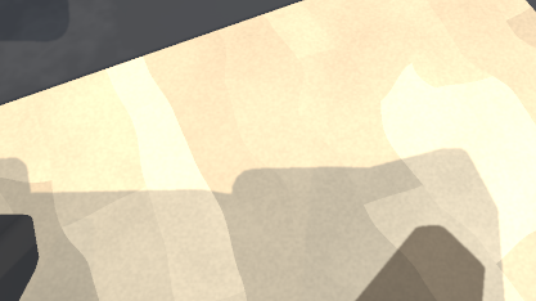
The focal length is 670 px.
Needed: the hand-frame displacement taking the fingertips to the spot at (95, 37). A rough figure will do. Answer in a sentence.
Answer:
To touch the spot at (95, 37), the robot must shift its gripper 2 inches left, 1 inch up and 2 inches forward.
